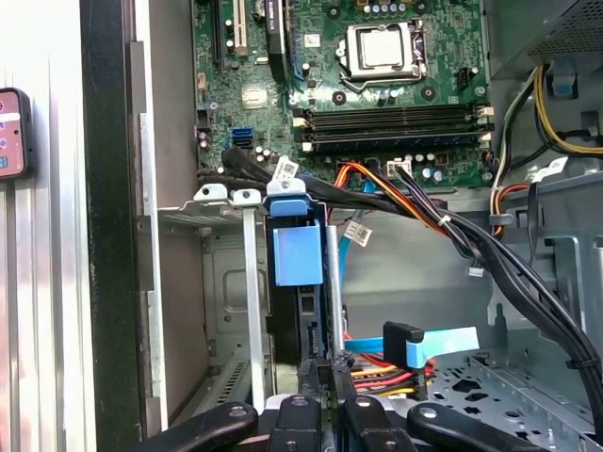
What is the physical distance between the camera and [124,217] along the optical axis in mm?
152

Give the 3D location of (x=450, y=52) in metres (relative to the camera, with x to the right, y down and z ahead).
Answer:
(0.127, -0.151, 0.314)

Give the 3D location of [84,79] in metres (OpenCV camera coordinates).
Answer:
(-0.091, -0.063, 0.155)

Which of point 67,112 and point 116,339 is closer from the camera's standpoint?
point 116,339

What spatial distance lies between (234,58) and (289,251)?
8.66 inches

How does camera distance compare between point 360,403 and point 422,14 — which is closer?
point 360,403

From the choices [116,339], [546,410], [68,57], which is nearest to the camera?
[116,339]

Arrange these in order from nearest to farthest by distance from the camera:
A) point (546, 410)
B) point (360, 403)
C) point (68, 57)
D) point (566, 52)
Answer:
point (360, 403)
point (546, 410)
point (566, 52)
point (68, 57)

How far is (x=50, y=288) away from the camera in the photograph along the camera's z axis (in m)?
0.327

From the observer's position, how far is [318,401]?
0.398 feet

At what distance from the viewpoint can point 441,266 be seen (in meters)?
0.325

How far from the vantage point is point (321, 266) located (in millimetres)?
170

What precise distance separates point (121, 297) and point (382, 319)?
230mm

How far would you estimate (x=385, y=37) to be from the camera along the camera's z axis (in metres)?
0.311

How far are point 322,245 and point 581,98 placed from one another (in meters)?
0.302

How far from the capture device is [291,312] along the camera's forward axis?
6.68 inches

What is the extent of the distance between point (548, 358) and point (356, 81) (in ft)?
0.842

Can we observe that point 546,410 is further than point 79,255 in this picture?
No

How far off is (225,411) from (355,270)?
232 mm

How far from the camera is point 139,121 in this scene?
0.160m

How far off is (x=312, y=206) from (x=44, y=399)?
318 millimetres

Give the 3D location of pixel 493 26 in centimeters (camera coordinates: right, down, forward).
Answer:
(16.3, -17.3, 31.3)

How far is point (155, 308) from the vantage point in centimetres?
15.8
